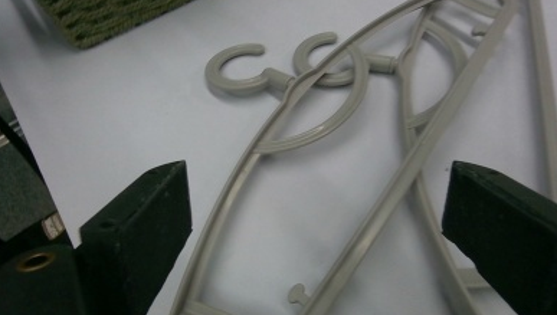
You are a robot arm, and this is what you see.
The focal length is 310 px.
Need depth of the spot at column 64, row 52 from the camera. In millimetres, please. About 300 millimetres.
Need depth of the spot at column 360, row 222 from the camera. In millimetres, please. About 185 millimetres.
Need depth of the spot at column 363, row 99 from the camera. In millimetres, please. About 234 millimetres.
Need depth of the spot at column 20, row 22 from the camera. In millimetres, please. About 336 millimetres.
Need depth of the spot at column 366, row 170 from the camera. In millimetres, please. About 203 millimetres.
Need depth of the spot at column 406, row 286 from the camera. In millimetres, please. About 164 millimetres.
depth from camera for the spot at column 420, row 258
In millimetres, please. About 170 millimetres.
